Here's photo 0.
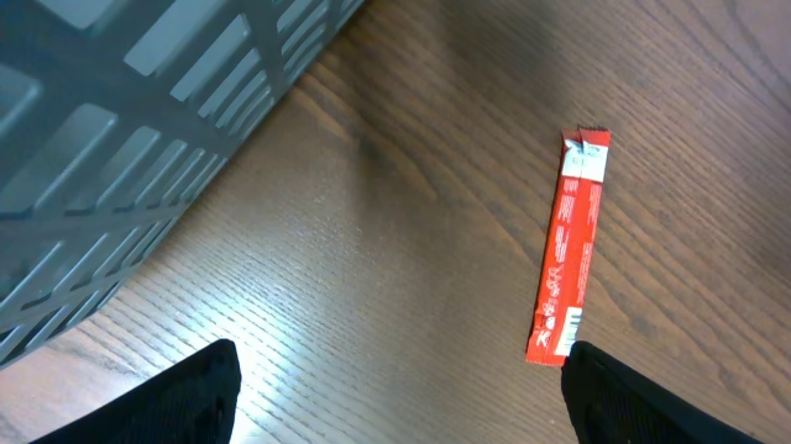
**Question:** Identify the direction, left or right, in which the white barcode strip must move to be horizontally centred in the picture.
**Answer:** left

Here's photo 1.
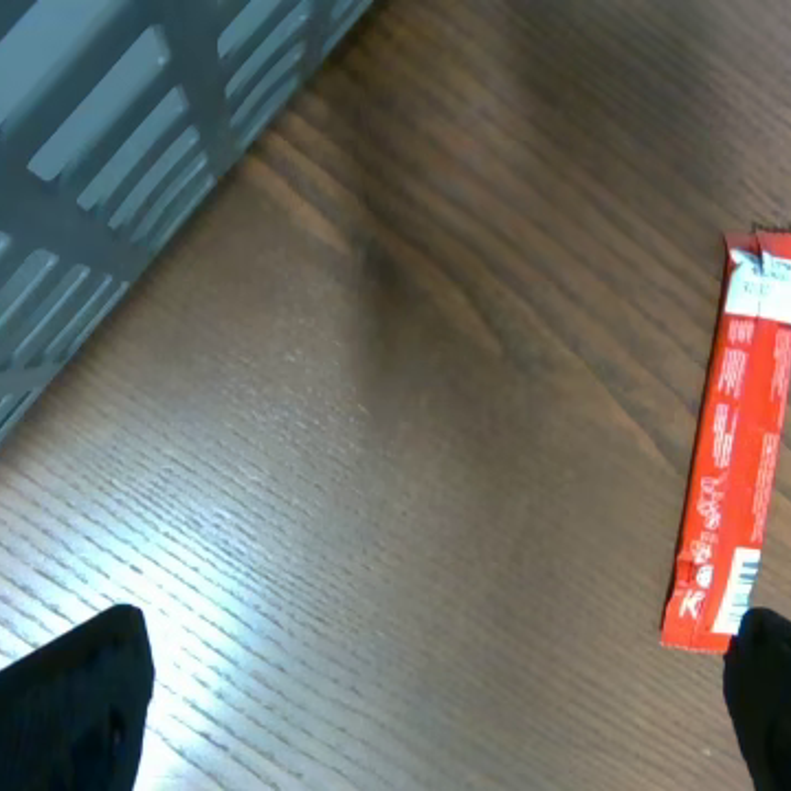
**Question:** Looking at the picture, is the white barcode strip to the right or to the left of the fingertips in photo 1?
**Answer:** right

